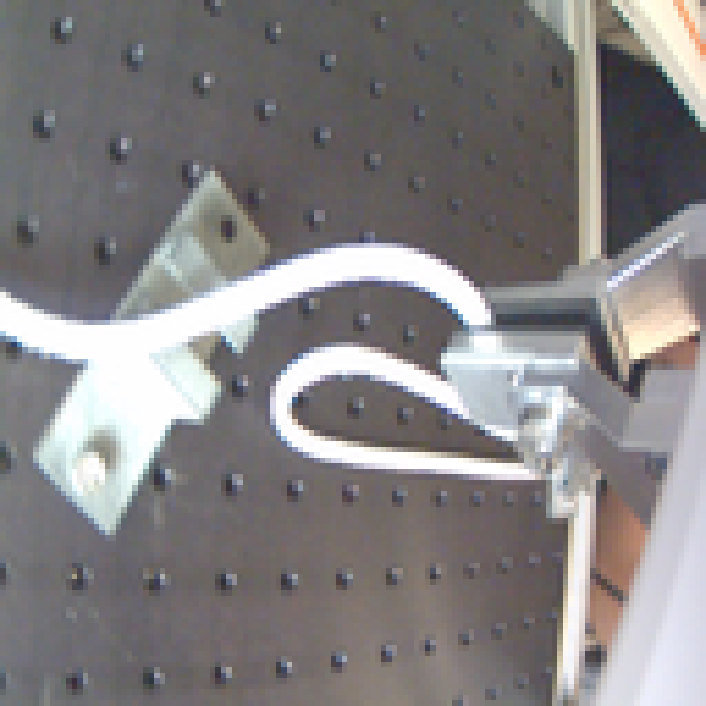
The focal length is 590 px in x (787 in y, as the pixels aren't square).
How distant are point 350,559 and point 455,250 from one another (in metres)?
0.111

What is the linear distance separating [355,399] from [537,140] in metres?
0.162

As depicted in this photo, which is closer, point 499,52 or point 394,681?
point 394,681

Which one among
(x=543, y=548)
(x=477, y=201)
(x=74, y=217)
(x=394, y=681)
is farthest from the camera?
(x=543, y=548)

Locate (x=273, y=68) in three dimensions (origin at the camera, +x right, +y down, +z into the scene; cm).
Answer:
(-2.8, -7.8, 20.1)

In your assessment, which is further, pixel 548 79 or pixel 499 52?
pixel 548 79

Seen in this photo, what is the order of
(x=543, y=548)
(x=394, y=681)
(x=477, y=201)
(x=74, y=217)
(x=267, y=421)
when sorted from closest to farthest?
1. (x=74, y=217)
2. (x=267, y=421)
3. (x=394, y=681)
4. (x=477, y=201)
5. (x=543, y=548)

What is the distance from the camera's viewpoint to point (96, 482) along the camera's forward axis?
156 mm

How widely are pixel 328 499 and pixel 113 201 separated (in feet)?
0.354

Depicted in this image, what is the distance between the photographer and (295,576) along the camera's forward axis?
203 millimetres

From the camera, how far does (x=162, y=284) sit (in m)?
0.171

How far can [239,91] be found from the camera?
193 mm

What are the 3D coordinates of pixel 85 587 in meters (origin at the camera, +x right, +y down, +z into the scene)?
(-0.079, 0.051, 0.159)

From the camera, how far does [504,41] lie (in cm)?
28.6

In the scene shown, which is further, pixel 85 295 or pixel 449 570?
pixel 449 570

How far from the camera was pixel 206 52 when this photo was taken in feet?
0.609

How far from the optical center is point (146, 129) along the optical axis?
0.173 meters

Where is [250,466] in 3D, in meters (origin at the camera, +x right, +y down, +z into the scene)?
(-0.033, 0.027, 0.193)

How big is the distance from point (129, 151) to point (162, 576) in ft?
0.328

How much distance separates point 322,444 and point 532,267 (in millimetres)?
145

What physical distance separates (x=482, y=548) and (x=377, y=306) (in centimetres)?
10.3

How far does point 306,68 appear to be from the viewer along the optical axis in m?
0.210

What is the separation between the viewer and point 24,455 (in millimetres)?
149
